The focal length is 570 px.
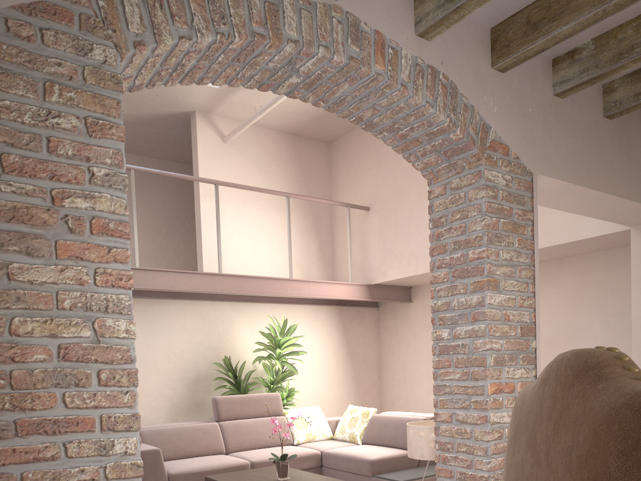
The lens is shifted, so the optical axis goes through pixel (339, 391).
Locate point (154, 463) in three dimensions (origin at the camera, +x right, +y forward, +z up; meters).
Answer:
(-1.53, 4.67, -0.59)

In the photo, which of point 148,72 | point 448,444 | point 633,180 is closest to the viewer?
point 148,72

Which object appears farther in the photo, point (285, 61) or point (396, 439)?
point (396, 439)

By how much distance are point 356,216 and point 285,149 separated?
126 centimetres

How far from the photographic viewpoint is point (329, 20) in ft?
7.55

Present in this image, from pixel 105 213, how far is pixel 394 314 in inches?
249

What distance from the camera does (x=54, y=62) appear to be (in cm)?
171

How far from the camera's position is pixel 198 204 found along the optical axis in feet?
22.1

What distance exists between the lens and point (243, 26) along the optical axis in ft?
6.80

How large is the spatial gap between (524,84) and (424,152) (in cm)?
69

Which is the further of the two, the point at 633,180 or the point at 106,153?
the point at 633,180

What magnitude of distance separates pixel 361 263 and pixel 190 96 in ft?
8.97

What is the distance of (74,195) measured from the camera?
1746 millimetres

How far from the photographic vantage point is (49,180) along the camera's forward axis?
1.71m

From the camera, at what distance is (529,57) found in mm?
2797

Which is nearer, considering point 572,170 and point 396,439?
point 572,170

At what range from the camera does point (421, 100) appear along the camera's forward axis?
2.61 m

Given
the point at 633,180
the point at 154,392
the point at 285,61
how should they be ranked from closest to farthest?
the point at 285,61 < the point at 633,180 < the point at 154,392

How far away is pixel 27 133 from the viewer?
65.7 inches

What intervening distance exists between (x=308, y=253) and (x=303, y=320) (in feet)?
3.04

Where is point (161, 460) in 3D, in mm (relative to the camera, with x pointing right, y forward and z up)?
(-1477, 4710, -568)

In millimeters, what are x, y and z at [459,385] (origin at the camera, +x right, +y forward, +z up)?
(651, 3078, 36)

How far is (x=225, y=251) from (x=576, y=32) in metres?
4.95
